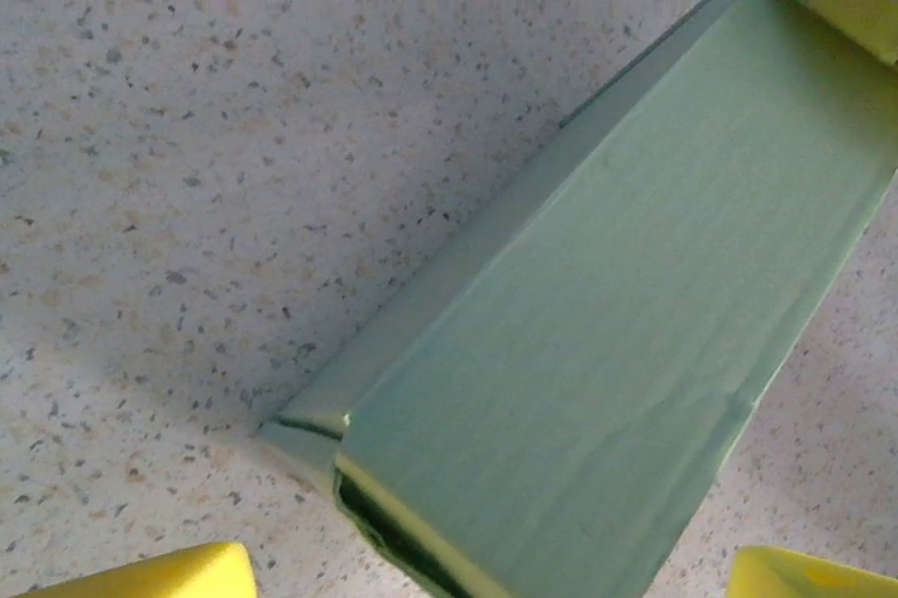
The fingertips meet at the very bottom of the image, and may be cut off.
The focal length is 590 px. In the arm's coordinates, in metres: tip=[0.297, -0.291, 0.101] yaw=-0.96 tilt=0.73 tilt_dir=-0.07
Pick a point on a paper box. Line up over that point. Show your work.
Paper box: at (631, 332)
Where the gripper would land: (488, 574)
Error right in the image ≈ 0.012 m
Error up in the image ≈ 0.037 m
Image right, in the arm's axes = (cos(yaw), sin(yaw)) = (cos(-0.96), sin(-0.96)) = (0.574, -0.819)
Image up, in the arm's axes = (-sin(yaw), cos(yaw)) = (0.819, 0.574)
Move = error right × image right + error up × image up = 0.012 × (0.574, -0.819) + 0.037 × (0.819, 0.574) = (0.037, 0.011) m
Target = tip + move = (0.297, -0.291) + (0.037, 0.011) = (0.334, -0.280) m
Length of the move = √(0.037² + 0.011²) = 0.039 m
Lined up before moving (within 0.02 m)? 0.039 ≥ 0.02, so no
